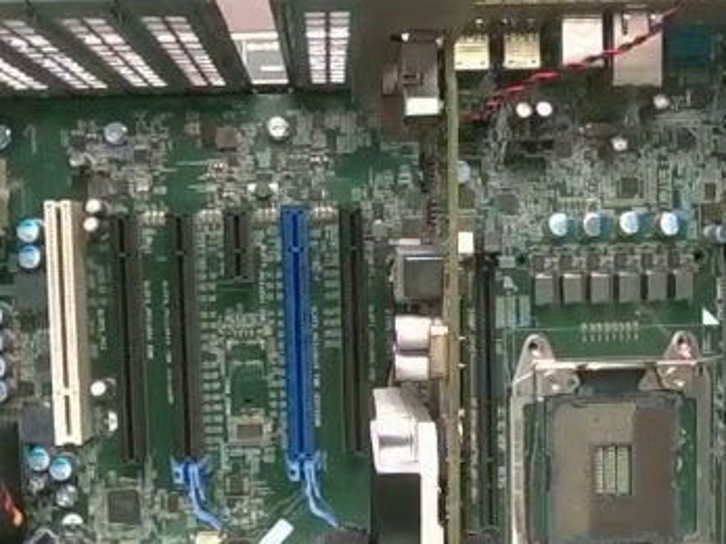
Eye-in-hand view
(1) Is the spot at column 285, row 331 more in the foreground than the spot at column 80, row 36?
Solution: no
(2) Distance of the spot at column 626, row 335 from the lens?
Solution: Roughly 30.5 cm.
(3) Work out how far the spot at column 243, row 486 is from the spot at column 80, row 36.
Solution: Roughly 16.5 cm.
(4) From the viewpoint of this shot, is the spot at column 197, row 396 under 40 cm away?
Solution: yes
